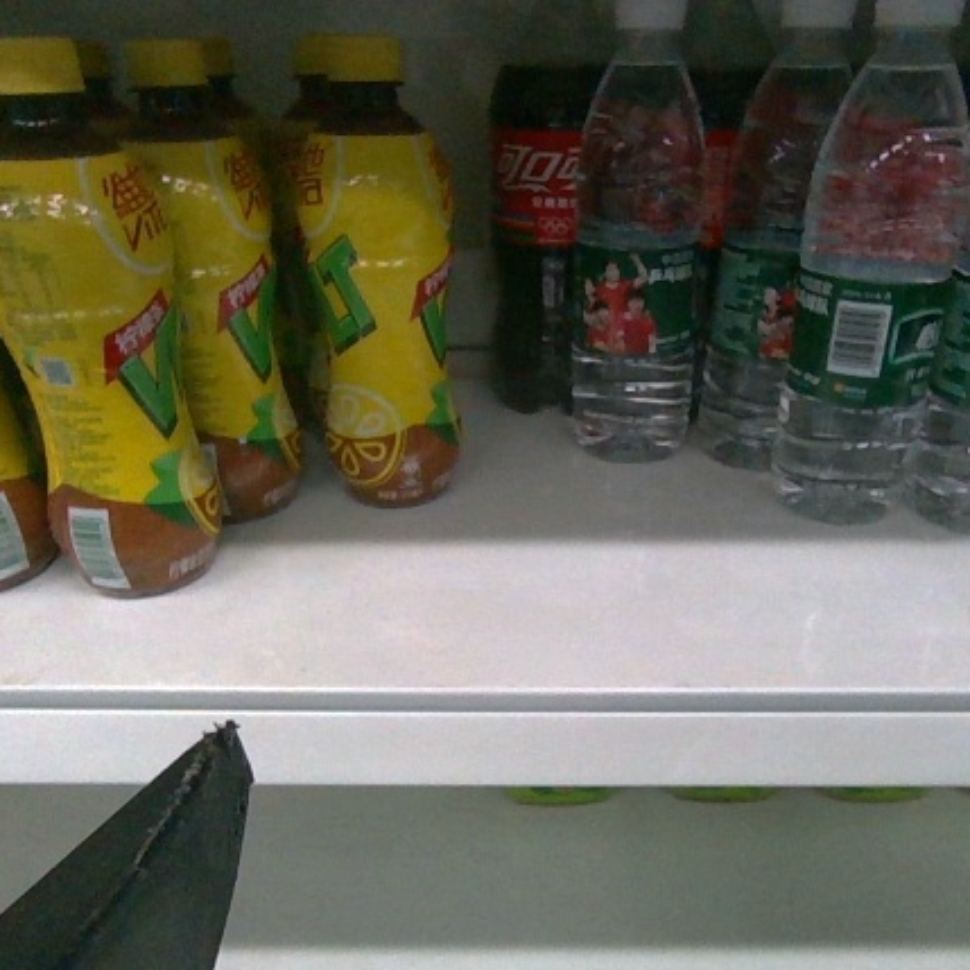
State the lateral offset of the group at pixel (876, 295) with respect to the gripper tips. right 13.8 cm
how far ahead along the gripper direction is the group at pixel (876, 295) 30.8 cm
